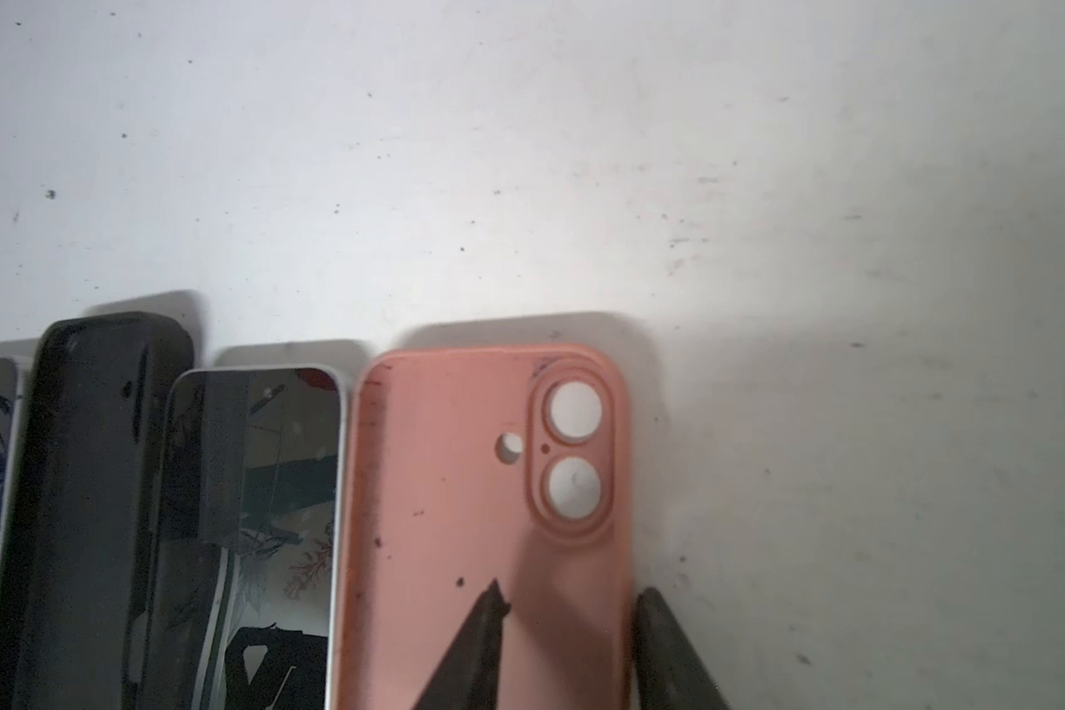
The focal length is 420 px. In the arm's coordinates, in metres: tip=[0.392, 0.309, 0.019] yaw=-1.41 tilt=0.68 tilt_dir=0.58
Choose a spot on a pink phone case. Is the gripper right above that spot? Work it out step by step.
Pink phone case: pixel (452, 521)
Spot straight below the gripper: (570, 605)
Offset right in the image ≈ -0.031 m
Offset up in the image ≈ 0.016 m
Image right, in the arm's axes = (cos(yaw), sin(yaw)) = (cos(-1.41), sin(-1.41)) = (0.160, -0.987)
Image up, in the arm's axes = (-sin(yaw), cos(yaw)) = (0.987, 0.160)
Move = offset right × image right + offset up × image up = -0.031 × (0.160, -0.987) + 0.016 × (0.987, 0.160) = (0.011, 0.033) m
Goal = tip + move = (0.392, 0.309) + (0.011, 0.033) = (0.403, 0.342) m
Length of the move = √(0.011² + 0.033²) = 0.035 m
Lined up (within 0.02 m)? 0.035 ≥ 0.02, so no
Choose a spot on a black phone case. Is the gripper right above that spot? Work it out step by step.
Black phone case: pixel (109, 362)
Spot straight below the gripper: (570, 605)
Offset right in the image ≈ -0.161 m
Offset up in the image ≈ 0.061 m
Image right, in the arm's axes = (cos(yaw), sin(yaw)) = (cos(-1.41), sin(-1.41)) = (0.160, -0.987)
Image up, in the arm's axes = (-sin(yaw), cos(yaw)) = (0.987, 0.160)
Move = offset right × image right + offset up × image up = -0.161 × (0.160, -0.987) + 0.061 × (0.987, 0.160) = (0.034, 0.169) m
Goal = tip + move = (0.392, 0.309) + (0.034, 0.169) = (0.426, 0.478) m
Length of the move = √(0.034² + 0.169²) = 0.172 m
Lined up (within 0.02 m)? 0.172 ≥ 0.02, so no
